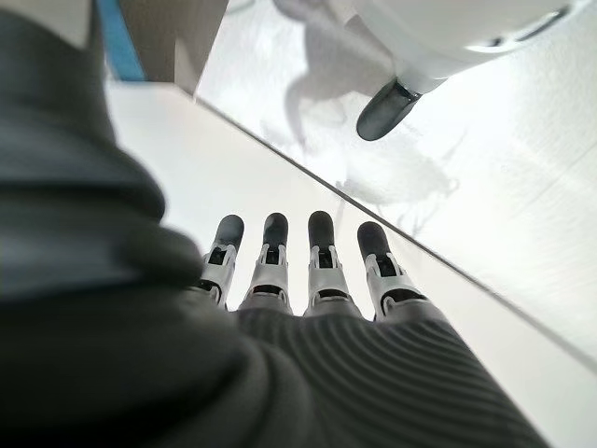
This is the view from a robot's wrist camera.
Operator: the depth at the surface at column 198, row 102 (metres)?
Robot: ~0.597 m.
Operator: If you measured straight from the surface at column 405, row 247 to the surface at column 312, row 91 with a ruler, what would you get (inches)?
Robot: ~14.2 in.
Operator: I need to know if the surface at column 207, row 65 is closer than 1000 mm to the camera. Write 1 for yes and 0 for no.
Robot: 1
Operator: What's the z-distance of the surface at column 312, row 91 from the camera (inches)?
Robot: ~22.0 in.
